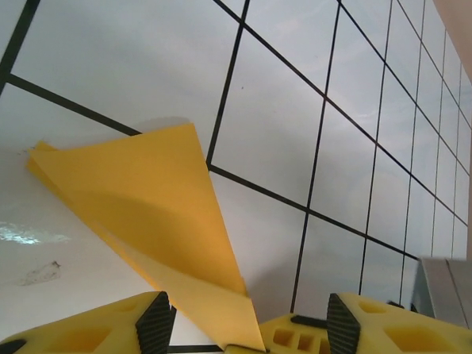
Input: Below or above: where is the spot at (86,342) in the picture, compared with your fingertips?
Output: The spot at (86,342) appears below the fingertips in the picture.
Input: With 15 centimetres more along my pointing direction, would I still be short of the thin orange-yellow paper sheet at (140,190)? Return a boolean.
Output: false
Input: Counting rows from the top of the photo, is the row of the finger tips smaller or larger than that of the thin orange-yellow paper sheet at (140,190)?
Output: The row number is larger for the finger tips.
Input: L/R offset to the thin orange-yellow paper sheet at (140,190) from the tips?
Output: Maybe 5.2 centimetres left.
